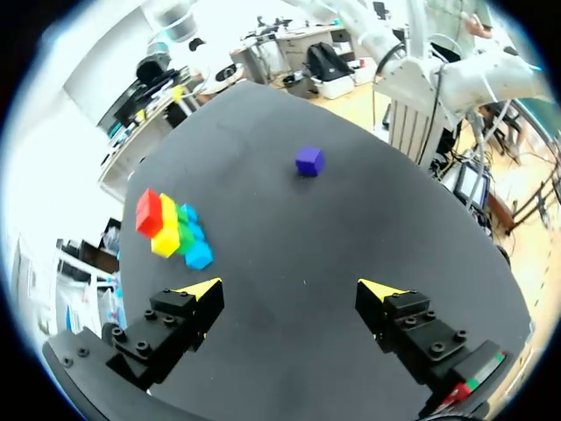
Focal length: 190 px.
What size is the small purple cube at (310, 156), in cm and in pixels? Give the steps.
True size: about 4.4 cm
Endpoints: (310, 146), (310, 175)
Size in the image = 175 - 146 = 29 px
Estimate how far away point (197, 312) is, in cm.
7.0
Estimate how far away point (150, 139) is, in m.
2.266
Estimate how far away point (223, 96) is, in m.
0.596
